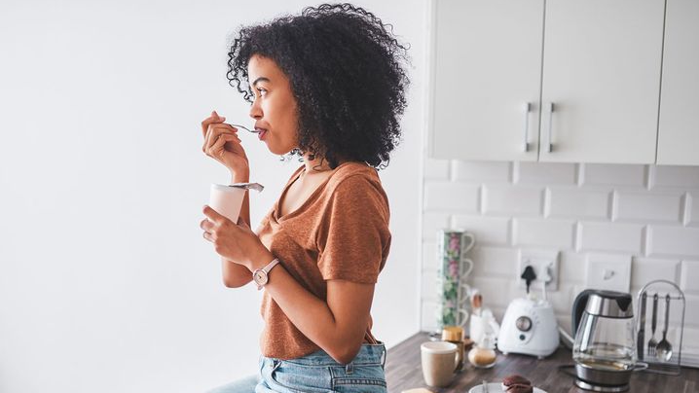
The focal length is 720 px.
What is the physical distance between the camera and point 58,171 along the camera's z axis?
3229mm

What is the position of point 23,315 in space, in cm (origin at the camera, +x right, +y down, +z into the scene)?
(-155, 57, 340)

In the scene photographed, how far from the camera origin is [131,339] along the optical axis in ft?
10.3

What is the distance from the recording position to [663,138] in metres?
1.94

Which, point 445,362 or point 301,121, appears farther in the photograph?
point 445,362

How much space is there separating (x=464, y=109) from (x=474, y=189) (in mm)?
372

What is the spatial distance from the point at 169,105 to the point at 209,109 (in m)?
0.19

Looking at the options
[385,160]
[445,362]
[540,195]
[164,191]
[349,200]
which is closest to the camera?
[349,200]

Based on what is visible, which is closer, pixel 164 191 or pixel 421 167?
pixel 421 167

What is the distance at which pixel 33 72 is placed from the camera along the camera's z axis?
3.20 metres

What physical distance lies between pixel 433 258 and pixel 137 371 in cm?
148

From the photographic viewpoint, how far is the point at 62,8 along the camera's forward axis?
310 cm

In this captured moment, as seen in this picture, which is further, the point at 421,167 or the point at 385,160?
the point at 421,167

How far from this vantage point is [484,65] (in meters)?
2.08

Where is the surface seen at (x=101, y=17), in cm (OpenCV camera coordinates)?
(-104, -75, 303)

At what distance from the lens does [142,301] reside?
3094 millimetres

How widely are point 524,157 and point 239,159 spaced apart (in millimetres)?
888

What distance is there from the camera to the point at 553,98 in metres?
2.03

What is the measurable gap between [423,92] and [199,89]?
0.96 metres

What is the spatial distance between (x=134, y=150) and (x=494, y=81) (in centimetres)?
164

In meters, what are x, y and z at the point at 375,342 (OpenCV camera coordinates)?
(0.05, 0.29, 1.40)

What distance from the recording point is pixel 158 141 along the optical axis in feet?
9.77

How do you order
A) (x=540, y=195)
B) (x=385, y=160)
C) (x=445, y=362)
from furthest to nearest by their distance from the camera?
(x=540, y=195)
(x=445, y=362)
(x=385, y=160)
